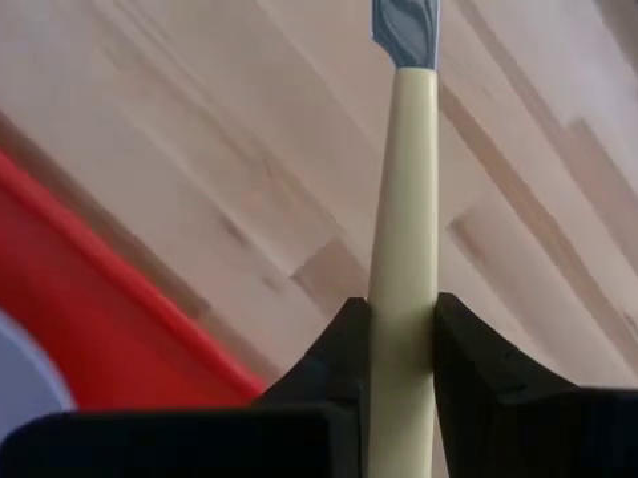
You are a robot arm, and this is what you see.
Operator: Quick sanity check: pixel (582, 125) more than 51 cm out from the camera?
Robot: nope
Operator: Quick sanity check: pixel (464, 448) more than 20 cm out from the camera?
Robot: nope
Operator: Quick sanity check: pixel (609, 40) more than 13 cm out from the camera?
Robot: yep
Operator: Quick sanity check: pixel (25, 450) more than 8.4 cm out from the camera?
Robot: nope
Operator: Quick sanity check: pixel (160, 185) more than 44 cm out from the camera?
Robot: nope
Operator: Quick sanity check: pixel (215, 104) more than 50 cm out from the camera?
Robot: nope
